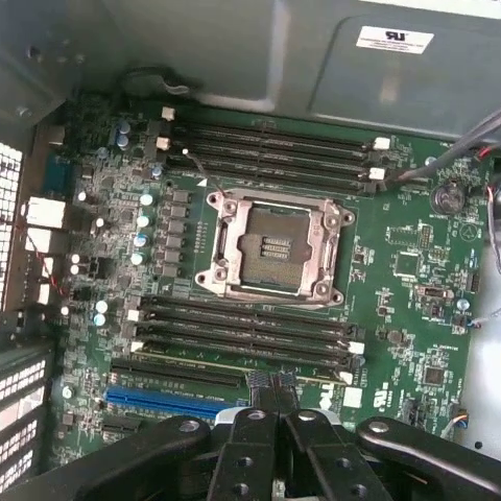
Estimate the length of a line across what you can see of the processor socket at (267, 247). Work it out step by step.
Actual size ≈ 8.3 cm
Opposite edges: (214, 241), (335, 256)
Size in the image = √((335 − 214)² + (256 − 241)²) = 122 px
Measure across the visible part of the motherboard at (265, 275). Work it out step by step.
Actual size ≈ 29.3 cm
Opposite edges: (62, 281), (477, 270)
Size in the image = √((477 − 62)² + (281 − 270)²) = 415 px
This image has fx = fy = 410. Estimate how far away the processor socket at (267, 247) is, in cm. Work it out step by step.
Depth = focal length × actual size / size in the image = 410 × 8.3 / 122 = 27.9 cm
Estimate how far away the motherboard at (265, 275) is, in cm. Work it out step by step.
Depth = focal length × actual size / size in the image = 410 × 29.3 / 415 = 28.9 cm
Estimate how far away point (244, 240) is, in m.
0.286
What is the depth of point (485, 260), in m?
0.293
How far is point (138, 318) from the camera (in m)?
0.271
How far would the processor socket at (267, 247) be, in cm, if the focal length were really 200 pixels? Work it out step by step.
Depth = focal length × actual size / size in the image = 200 × 8.3 / 122 = 13.6 cm
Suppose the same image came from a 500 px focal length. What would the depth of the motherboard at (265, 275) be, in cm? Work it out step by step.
Depth = focal length × actual size / size in the image = 500 × 29.3 / 415 = 35.3 cm
